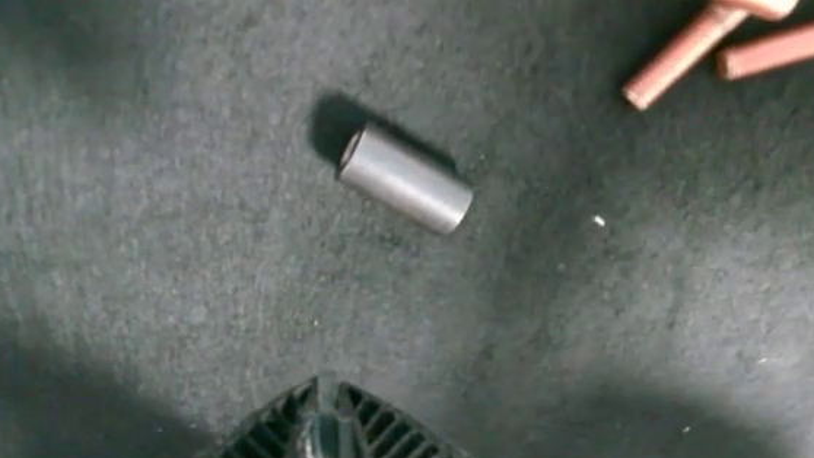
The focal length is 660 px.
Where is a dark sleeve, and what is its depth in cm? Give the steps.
Position in the image: (406, 180)
Opposite edges: (348, 143), (467, 208)
Span in pixels = sqrt((467 - 348)**2 + (208 - 143)**2) = 136 px
Actual span ~ 3.6 cm
Distance from the camera = focal length * actual span / span in pixels = 660 * 3.6 / 136 = 17.5 cm
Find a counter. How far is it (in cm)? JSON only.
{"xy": [117, 257], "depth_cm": 19.0}
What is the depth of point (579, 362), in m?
0.211
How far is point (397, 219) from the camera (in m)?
0.190
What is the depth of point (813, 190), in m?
0.194
